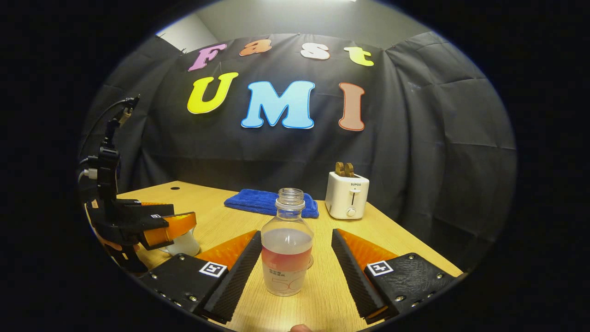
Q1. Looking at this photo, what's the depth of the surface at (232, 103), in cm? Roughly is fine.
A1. roughly 63 cm

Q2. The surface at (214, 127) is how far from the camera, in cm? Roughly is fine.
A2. roughly 64 cm

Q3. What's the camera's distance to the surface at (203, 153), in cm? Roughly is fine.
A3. roughly 65 cm

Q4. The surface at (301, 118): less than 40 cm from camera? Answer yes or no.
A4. no

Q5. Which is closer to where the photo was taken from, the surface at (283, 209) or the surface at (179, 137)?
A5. the surface at (283, 209)

